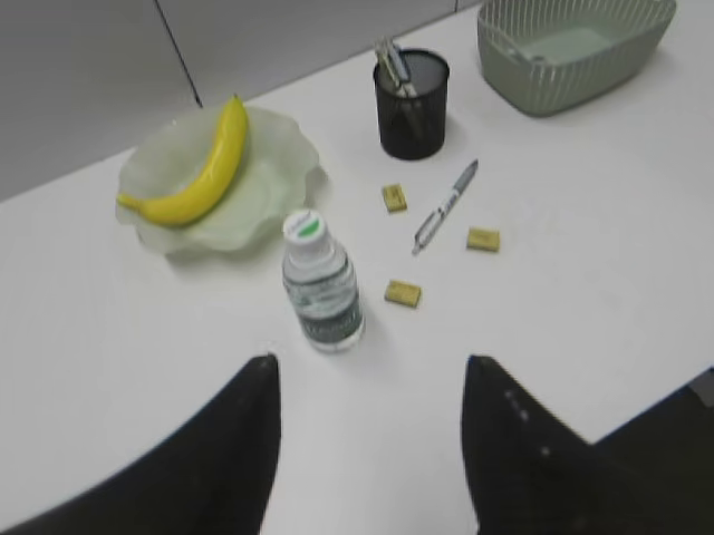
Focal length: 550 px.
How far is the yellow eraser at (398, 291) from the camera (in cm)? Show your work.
True size ~ 3.1 cm
Edge pixels: (387, 289), (418, 297)
Size in pixels = sqrt((418 - 387)**2 + (297 - 289)**2) = 32 px
Distance = focal length * true size / size in pixels = 550 * 3.1 / 32 = 53.3 cm
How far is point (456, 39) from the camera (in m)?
0.766
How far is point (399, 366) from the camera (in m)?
0.498
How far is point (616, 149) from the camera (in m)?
0.620
